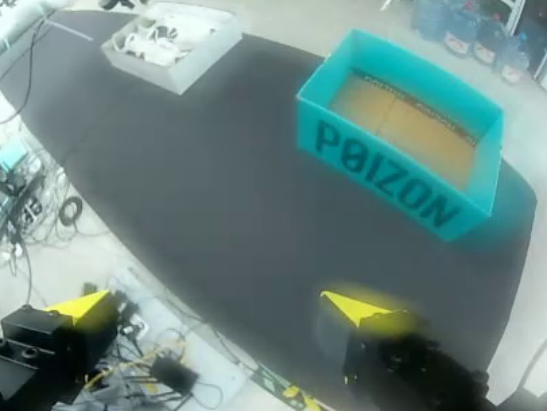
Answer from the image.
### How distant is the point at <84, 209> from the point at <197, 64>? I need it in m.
Approximately 1.282 m

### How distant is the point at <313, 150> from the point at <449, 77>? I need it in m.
Approximately 0.368 m

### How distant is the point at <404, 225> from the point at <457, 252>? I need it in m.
Approximately 0.141 m

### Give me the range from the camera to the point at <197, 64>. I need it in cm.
Approximately 68.7 cm

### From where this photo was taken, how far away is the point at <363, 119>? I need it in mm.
Approximately 628 mm

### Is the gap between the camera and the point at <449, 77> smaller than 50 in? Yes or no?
Yes

